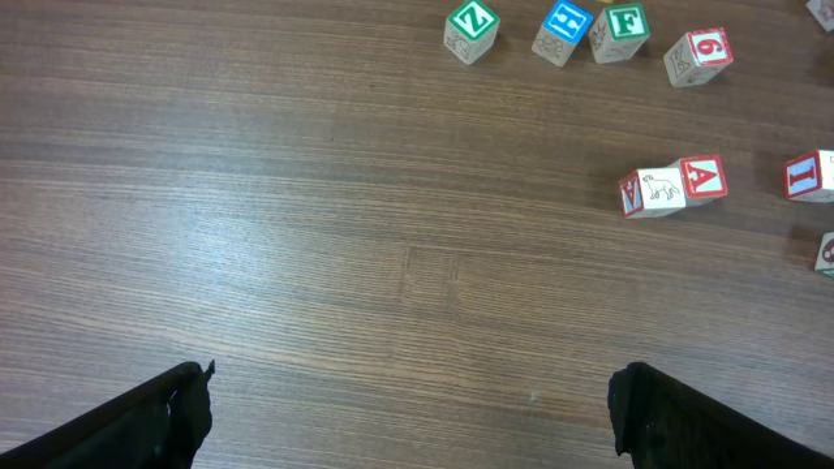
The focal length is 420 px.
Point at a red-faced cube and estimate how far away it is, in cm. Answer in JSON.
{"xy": [809, 170], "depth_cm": 30.0}
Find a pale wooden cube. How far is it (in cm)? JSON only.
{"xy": [653, 197], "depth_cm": 28.9}
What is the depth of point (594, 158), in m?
0.327
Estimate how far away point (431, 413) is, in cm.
29.0
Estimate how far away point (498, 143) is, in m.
0.329
